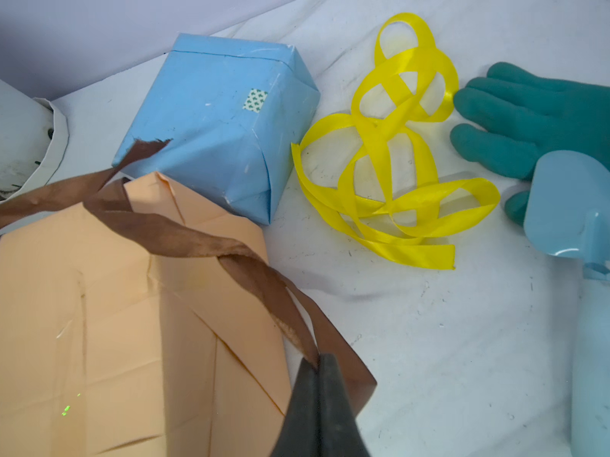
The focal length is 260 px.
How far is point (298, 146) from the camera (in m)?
0.255
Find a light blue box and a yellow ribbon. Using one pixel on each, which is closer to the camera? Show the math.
Light blue box: at (225, 156), depth ≈ 19.6 cm
Yellow ribbon: at (423, 59), depth ≈ 24.4 cm
Comparison: 19.6 < 24.4
Closer: light blue box
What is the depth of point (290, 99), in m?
0.223
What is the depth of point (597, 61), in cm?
22.1
